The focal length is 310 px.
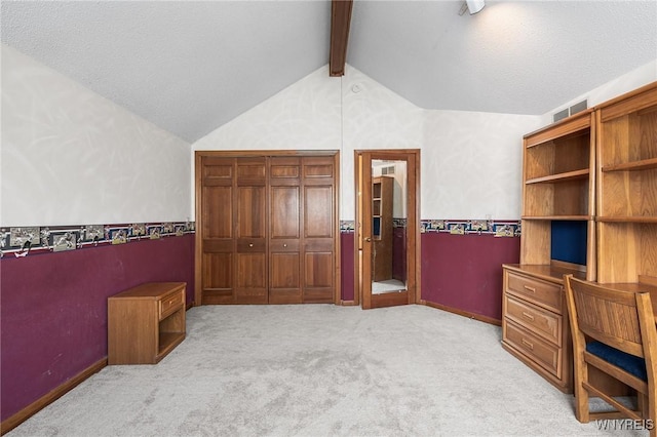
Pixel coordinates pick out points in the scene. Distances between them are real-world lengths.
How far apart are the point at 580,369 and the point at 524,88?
250 centimetres

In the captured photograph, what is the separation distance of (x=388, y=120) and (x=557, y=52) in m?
2.15

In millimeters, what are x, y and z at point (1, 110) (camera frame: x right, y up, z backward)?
(-1927, 638, -1816)

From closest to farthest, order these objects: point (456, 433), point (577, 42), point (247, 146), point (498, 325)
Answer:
point (456, 433) < point (577, 42) < point (498, 325) < point (247, 146)

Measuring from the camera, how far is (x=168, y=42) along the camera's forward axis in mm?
2535

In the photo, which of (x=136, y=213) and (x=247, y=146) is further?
(x=247, y=146)

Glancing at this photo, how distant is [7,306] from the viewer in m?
1.86

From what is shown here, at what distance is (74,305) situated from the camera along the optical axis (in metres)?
2.34

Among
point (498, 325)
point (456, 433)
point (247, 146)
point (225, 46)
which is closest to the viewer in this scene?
point (456, 433)

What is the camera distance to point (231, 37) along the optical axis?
2891mm

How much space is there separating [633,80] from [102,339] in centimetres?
469

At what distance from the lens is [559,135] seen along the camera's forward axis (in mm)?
2477

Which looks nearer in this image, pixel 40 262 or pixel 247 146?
pixel 40 262

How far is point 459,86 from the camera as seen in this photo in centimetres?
352

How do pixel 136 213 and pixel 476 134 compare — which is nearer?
pixel 136 213

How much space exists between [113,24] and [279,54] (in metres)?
1.82

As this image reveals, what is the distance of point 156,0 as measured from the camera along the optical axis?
7.06ft

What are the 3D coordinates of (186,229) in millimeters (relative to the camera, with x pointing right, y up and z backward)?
(-1928, -146, -4180)

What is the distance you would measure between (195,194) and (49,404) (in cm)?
282

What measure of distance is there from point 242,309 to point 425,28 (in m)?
3.92

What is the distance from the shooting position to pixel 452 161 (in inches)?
160

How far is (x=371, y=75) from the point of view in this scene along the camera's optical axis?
433 cm

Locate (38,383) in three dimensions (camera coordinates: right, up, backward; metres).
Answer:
(-1.91, -1.09, -2.03)
